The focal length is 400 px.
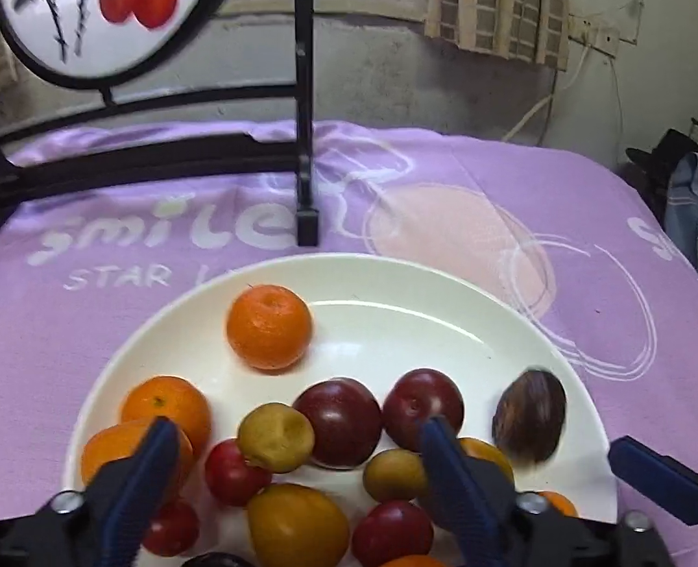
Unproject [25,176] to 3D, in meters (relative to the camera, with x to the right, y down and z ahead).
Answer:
(-0.323, -0.122, 0.299)

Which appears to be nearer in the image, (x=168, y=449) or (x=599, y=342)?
(x=168, y=449)

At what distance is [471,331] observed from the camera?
23.1 centimetres

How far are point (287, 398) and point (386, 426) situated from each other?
0.058 meters

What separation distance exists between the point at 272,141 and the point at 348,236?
4.24 inches

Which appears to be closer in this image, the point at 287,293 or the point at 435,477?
the point at 435,477

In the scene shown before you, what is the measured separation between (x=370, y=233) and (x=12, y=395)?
11.35 inches

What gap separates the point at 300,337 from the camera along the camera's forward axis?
201mm

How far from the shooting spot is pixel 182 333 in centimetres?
20.2

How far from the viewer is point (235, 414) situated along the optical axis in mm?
189

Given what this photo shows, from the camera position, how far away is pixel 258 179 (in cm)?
36.9

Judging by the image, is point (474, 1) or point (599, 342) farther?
point (474, 1)

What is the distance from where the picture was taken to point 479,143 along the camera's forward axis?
0.456 m

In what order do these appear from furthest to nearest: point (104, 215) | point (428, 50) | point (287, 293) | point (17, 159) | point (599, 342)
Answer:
1. point (428, 50)
2. point (17, 159)
3. point (104, 215)
4. point (599, 342)
5. point (287, 293)

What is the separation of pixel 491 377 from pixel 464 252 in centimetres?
11.4

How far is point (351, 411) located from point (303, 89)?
24.4cm

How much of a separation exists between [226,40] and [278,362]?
0.861m

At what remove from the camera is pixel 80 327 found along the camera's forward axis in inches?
8.65

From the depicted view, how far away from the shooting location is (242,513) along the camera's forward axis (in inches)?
5.97

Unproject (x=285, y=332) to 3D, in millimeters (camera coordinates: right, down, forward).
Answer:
(-31, 24, 196)

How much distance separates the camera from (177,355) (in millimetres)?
198

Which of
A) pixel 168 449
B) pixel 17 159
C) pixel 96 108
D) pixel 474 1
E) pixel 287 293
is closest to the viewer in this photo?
pixel 168 449

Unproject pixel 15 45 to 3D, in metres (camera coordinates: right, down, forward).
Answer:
(-0.309, -0.249, 0.233)
